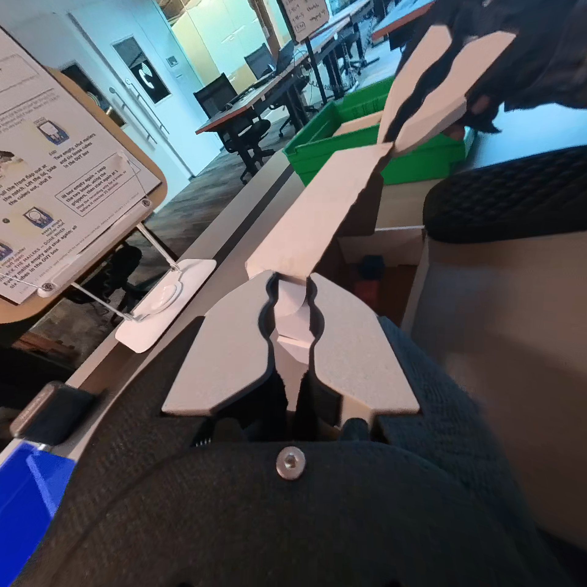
The distance separating the green bin located at 317,149 and the dark blue cube located at 371,263 is roughly 26 cm.
Pixel 380,107 lies at roughly 51 cm from the camera.
From the lens, pixel 187,145 is about 467 cm away.
Relative to the camera, the green bin located at 317,149 sits at a depth of 42 cm.
Measured from the camera, pixel 269,69 is 251 cm away.
Pixel 542,209 appears at a camera distance of 24 cm.
The dark blue cube located at 371,263 sits 29 cm from the camera.
